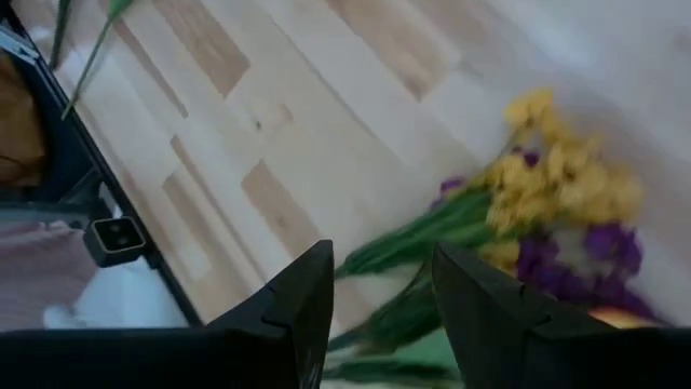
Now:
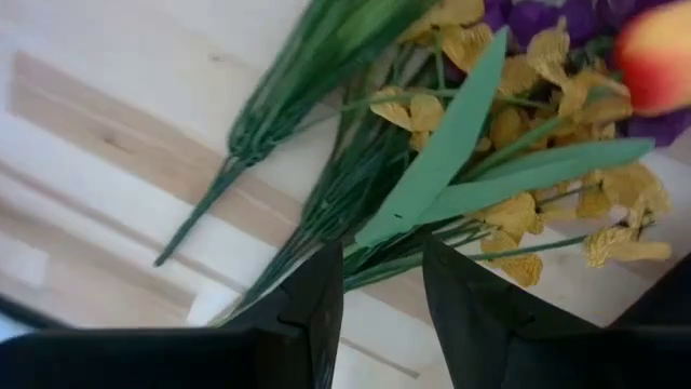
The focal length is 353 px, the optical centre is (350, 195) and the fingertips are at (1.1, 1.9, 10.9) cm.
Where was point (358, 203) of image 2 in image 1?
[408, 329]
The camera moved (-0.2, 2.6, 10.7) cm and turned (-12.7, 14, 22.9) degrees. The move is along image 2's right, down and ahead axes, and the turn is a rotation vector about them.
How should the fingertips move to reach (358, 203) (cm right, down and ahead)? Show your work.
Match in image 1: (408, 329)
Lens distortion: small
Corrected for the turn = (408, 329) rotated by (12.7, -14, -22.9) degrees = (352, 231)
Disparity in y = 231 − 203 = 28 px
Pixels from centre = 231 − 195 = 36 px
Depth = (focal length × move down − pixels from centre × move ahead) / disparity = (353 × 2.6 − 36 × 10.7) / 28 = (917.8 − 385.2) / 28 = 532.6 / 28 = 19.0 cm
Right of the camera = (x − centre x) × depth / focal length = (358 − 350) × 19.0 / 353 = 0.4 cm
Down from the camera = (y − centre y) × depth / focal length = (203 − 195) × 19.0 / 353 = 0.4 cm
From the fingertips = (right, down, depth) − fingertips = (0.4, 0.4, 19.0) − (1.1, 1.9, 10.9) = (-0.7, -1.5, 8.1) cm
Would the fingertips close on that exact spot? no
